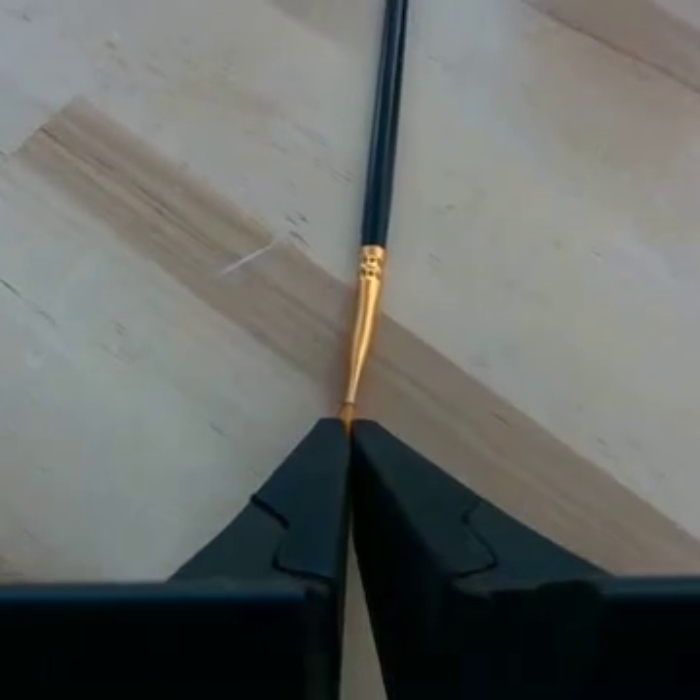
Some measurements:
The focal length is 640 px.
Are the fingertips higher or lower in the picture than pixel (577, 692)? Higher
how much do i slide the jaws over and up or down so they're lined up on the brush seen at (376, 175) Right: 0 centimetres and up: 4 centimetres
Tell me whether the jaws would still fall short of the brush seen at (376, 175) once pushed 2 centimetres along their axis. Yes
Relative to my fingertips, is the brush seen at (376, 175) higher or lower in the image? Higher
